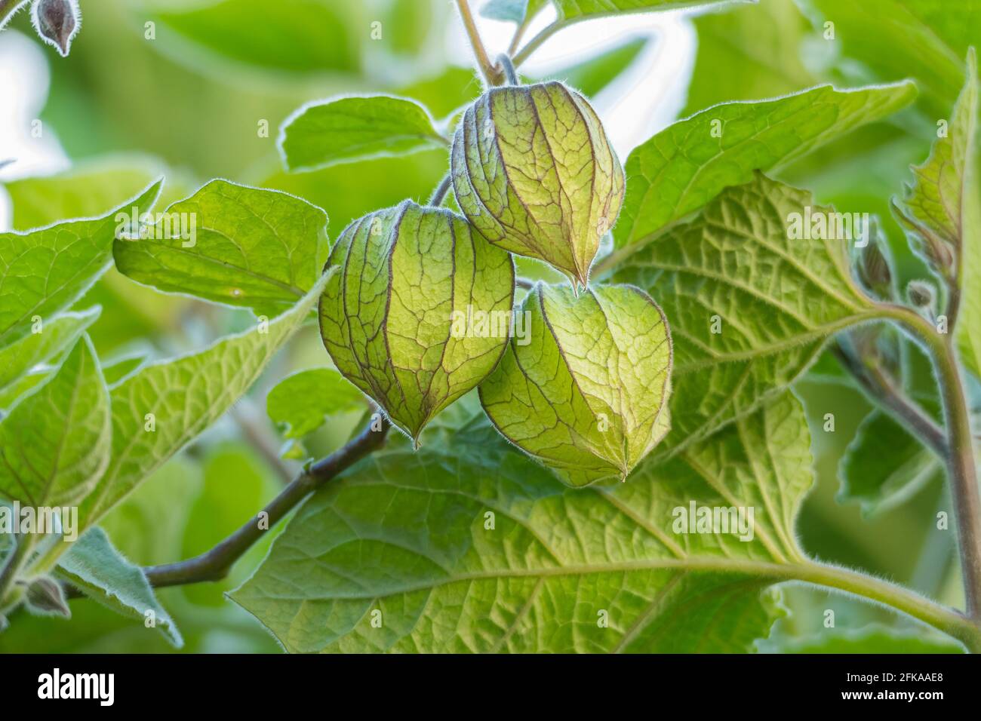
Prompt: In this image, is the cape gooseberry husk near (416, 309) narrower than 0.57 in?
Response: No.

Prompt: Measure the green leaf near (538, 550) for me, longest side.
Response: About 4.1 in.

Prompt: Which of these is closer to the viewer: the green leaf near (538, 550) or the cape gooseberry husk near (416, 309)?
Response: The cape gooseberry husk.

